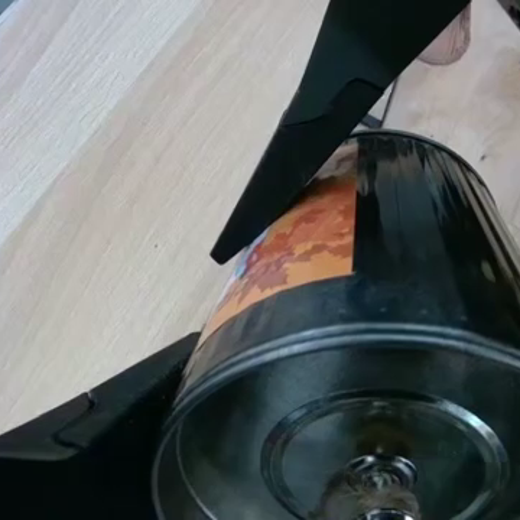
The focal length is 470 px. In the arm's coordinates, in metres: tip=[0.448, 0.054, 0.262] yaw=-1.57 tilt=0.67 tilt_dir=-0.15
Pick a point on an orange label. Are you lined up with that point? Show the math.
Orange label: at (292, 247)
Where the gripper would land, going straight down: (369, 346)
Gap right in the image ≈ -0.019 m
Gap up in the image ≈ 0.017 m
Image right, in the arm's axes = (cos(yaw), sin(yaw)) = (cos(-1.57), sin(-1.57)) = (0.001, -1.000)
Image up, in the arm's axes = (-sin(yaw), cos(yaw)) = (1.000, 0.001)
Move = gap right · image right + gap up · image up = -0.019 · (0.001, -1.000) + 0.017 · (1.000, 0.001) = (0.017, 0.019) m
New position = tip + move = (0.448, 0.054) + (0.017, 0.019) = (0.465, 0.073) m
Distance to move = √(0.017² + 0.019²) = 0.025 m
Lined up (within 0.02 m)? 0.025 ≥ 0.02, so no
